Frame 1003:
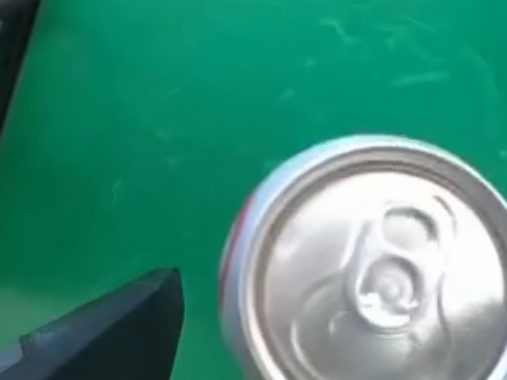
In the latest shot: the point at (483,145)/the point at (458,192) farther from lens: point at (483,145)
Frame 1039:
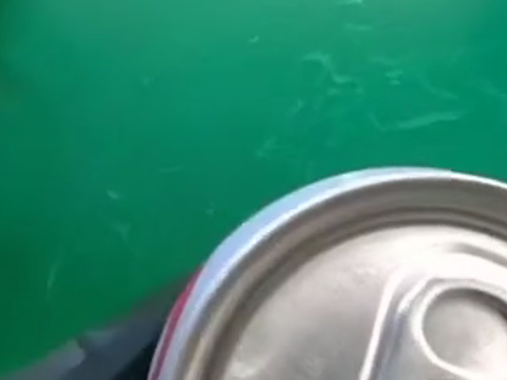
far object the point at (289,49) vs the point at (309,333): point at (289,49)
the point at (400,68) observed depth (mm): 194
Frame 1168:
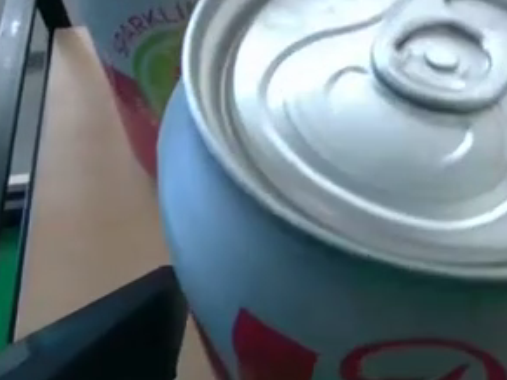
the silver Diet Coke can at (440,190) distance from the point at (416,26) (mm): 22
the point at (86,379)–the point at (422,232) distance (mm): 47
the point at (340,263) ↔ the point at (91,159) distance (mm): 167
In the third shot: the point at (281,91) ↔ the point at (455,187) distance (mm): 22
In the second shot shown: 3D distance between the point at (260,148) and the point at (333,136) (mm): 25
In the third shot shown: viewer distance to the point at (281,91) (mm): 64
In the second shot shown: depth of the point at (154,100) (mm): 201
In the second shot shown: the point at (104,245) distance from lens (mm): 189
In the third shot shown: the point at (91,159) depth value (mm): 209
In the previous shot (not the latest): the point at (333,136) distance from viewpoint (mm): 190
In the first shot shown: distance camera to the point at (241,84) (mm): 239
